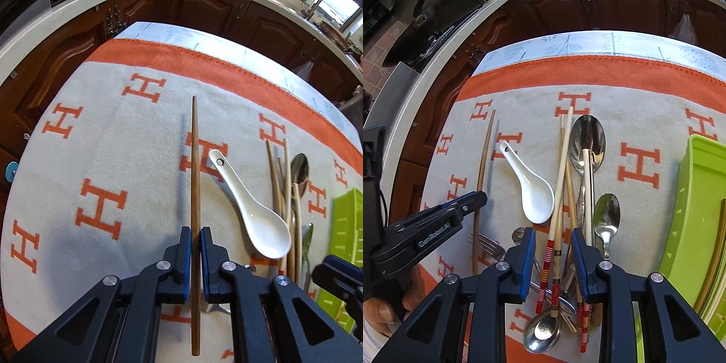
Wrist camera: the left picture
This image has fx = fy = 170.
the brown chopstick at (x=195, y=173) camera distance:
5.3 inches
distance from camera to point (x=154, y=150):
6.1 inches
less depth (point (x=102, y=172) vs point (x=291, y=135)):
point (x=102, y=172)
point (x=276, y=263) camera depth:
5.6 inches
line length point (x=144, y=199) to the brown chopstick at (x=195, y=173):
1.9 inches
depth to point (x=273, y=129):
7.4 inches
